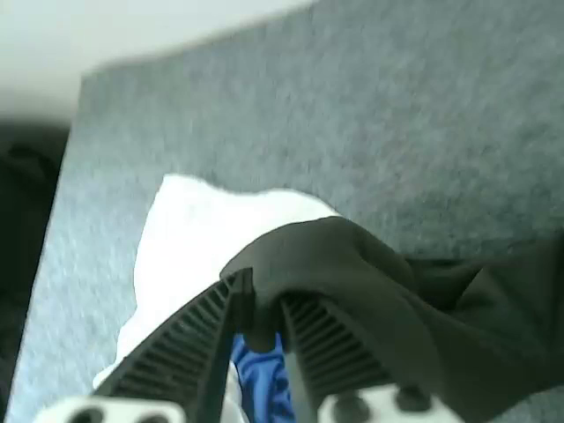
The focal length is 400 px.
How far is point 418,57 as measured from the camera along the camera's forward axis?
372mm

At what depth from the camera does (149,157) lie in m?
0.463

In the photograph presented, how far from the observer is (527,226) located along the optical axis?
0.290m

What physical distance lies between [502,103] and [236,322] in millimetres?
310

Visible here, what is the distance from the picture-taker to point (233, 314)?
11.5cm

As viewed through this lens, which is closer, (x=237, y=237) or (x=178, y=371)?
(x=178, y=371)

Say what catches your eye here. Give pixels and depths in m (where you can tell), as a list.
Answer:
- dark shirt (378, 282)
- blue shirt (260, 379): 0.287 m
- white shirt (203, 230): 0.369 m

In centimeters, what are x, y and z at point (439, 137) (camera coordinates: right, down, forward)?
(13.4, -6.4, 33.8)

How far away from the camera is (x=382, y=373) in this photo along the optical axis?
8.4 centimetres

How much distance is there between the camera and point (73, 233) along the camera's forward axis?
469 mm

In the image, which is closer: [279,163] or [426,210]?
[426,210]

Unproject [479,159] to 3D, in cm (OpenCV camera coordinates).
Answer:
(15.9, -4.2, 31.9)

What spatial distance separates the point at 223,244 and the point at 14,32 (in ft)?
1.338

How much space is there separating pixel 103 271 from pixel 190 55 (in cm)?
27.8

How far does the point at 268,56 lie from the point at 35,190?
1.735 ft

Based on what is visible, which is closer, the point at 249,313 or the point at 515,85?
the point at 249,313

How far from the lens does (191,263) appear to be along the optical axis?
362mm

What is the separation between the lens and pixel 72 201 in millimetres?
488
